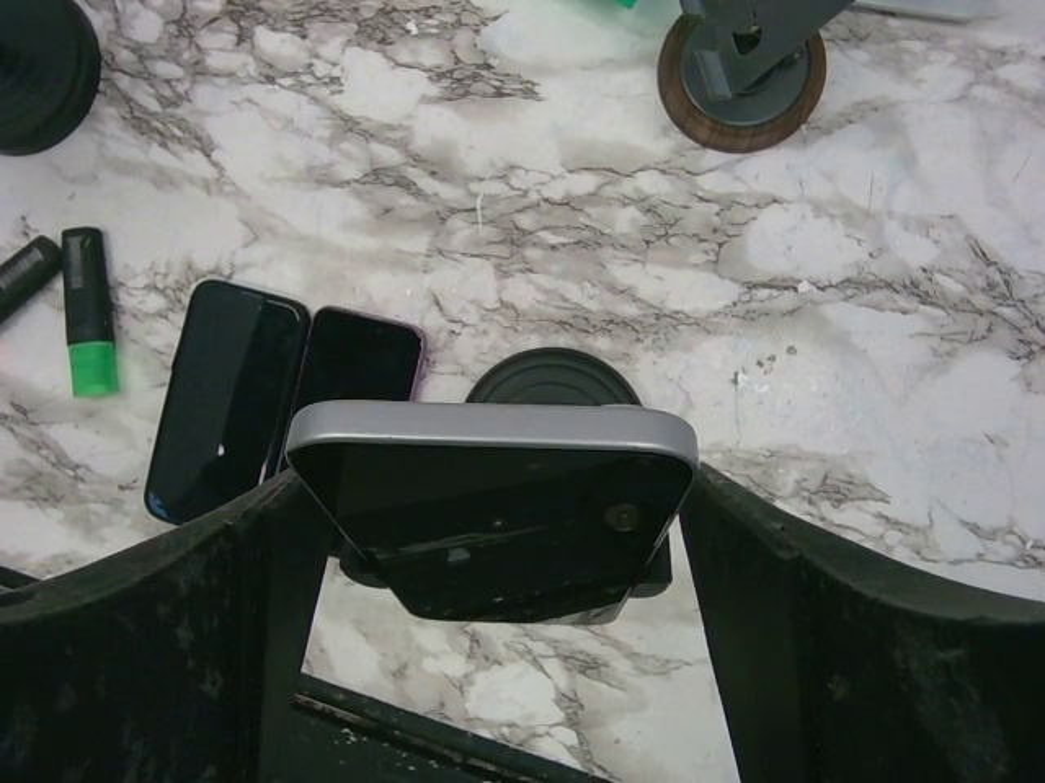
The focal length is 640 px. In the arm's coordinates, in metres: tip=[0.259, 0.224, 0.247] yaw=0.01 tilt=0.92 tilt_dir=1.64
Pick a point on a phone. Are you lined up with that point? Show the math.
Phone: at (492, 491)
Spot straight below the gripper: (502, 480)
Offset right in the picture ≈ 0.003 m
Offset up in the picture ≈ 0.000 m
Picture right, in the arm's axes = (cos(yaw), sin(yaw)) = (cos(0.01), sin(0.01)) = (1.000, 0.010)
Picture up, in the arm's axes = (-sin(yaw), cos(yaw)) = (-0.010, 1.000)
Move = offset right × picture right + offset up × picture up = 0.003 × (1.000, 0.010) + 0.000 × (-0.010, 1.000) = (0.003, 0.000) m
Target = tip + move = (0.259, 0.224) + (0.003, 0.000) = (0.262, 0.224) m
Length of the move = √(0.003² + 0.000²) = 0.003 m
Lined up (within 0.02 m)? 0.003 < 0.02, so yes
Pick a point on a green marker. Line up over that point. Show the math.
Green marker: at (90, 312)
Spot straight below the gripper: (502, 480)
Offset right in the picture ≈ -0.282 m
Offset up in the picture ≈ 0.088 m
Picture right, in the arm's axes = (cos(yaw), sin(yaw)) = (cos(0.01), sin(0.01)) = (1.000, 0.010)
Picture up, in the arm's axes = (-sin(yaw), cos(yaw)) = (-0.010, 1.000)
Move = offset right × picture right + offset up × picture up = -0.282 × (1.000, 0.010) + 0.088 × (-0.010, 1.000) = (-0.283, 0.085) m
Target = tip + move = (0.259, 0.224) + (-0.283, 0.085) = (-0.024, 0.309) m
Length of the move = √((-0.283)² + 0.085²) = 0.295 m
Lined up before the move (within 0.02 m)? 0.295 ≥ 0.02, so no
